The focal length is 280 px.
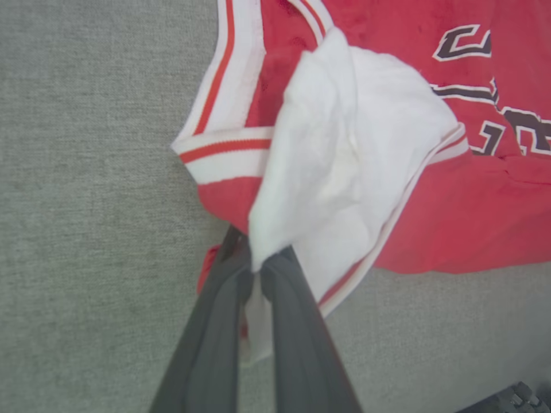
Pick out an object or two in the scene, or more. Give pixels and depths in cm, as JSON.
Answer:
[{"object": "white sleeve", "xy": [355, 154], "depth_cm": 11.3}]

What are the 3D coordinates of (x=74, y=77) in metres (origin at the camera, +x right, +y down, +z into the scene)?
(-0.092, -0.060, 0.122)

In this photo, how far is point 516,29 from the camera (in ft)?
0.709

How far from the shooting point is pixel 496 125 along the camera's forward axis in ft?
0.559

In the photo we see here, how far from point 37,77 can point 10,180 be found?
0.158ft

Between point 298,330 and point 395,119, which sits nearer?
point 298,330

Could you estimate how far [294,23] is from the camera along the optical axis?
149 mm

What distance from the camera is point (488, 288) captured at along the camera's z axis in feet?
0.620

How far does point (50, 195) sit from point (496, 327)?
274mm

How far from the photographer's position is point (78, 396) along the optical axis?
113mm

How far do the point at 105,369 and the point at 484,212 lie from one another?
20.9 cm

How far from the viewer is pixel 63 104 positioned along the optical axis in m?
0.119

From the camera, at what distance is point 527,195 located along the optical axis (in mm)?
171

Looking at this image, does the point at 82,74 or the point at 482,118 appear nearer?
the point at 82,74

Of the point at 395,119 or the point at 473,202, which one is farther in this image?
the point at 473,202

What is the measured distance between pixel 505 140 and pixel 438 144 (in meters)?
0.084

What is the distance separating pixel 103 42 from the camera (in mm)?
127

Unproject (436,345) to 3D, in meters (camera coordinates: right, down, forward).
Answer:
(0.098, 0.085, 0.174)
